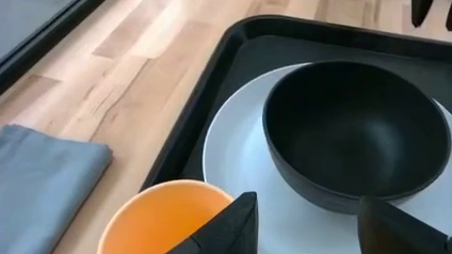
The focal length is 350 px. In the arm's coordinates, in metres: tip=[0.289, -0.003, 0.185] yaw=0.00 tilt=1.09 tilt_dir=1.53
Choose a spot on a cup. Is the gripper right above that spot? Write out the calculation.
Cup: pixel (162, 223)
Spot straight below the gripper: below the image
Offset right in the image ≈ -0.077 m
Offset up in the image ≈ 0.054 m
Image right, in the arm's axes = (cos(yaw), sin(yaw)) = (cos(0.00), sin(0.00)) = (1.000, 0.000)
Image up, in the arm's axes = (-sin(yaw), cos(yaw)) = (0.000, 1.000)
Move = offset right × image right + offset up × image up = -0.077 × (1.000, 0.000) + 0.054 × (0.000, 1.000) = (-0.077, 0.054) m
Goal = tip + move = (0.289, -0.003) + (-0.077, 0.054) = (0.212, 0.051) m
Distance to move = √((-0.077)² + 0.054²) = 0.094 m
Lined up (within 0.02 m)? 0.094 ≥ 0.02, so no
